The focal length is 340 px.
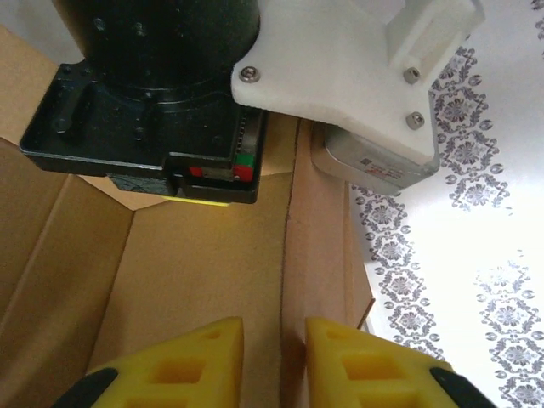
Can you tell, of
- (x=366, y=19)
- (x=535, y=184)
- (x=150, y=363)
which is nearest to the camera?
(x=150, y=363)

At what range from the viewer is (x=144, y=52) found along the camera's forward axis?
82 mm

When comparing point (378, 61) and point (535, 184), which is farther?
point (535, 184)

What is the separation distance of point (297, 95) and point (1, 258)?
5.87 inches

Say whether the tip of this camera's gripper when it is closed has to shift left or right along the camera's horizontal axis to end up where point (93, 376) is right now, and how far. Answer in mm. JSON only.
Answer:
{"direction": "left", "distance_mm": 34}

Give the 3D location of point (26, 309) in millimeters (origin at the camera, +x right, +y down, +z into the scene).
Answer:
(-116, 48, 157)

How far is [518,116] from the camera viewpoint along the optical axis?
1.375ft

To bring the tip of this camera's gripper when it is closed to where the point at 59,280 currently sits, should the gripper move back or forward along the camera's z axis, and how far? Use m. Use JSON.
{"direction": "forward", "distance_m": 0.077}

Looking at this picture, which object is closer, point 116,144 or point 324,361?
point 324,361

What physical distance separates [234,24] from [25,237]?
141 millimetres

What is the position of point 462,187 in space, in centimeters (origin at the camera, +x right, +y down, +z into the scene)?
(26.7, -2.8, 46.4)

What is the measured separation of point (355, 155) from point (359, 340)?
0.07 metres

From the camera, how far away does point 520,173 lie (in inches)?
16.95

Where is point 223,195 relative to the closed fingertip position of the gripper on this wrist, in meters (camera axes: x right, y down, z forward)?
(-0.016, -0.039, 0.016)

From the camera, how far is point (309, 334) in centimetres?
8.5

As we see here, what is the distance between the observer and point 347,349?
0.07m

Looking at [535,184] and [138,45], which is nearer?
[138,45]

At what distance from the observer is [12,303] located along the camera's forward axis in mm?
152

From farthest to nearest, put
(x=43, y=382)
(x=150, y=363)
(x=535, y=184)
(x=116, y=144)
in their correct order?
1. (x=535, y=184)
2. (x=43, y=382)
3. (x=116, y=144)
4. (x=150, y=363)

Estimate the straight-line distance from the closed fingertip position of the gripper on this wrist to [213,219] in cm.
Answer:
9.9

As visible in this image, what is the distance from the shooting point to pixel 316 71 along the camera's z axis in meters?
0.10

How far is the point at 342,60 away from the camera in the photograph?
105 mm

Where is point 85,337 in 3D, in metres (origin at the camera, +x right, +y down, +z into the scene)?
(-0.101, 0.070, 0.179)

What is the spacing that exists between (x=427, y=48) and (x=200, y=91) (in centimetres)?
8.2

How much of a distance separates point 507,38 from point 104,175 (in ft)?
1.65

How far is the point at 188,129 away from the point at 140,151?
15 millimetres

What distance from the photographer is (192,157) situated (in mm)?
94
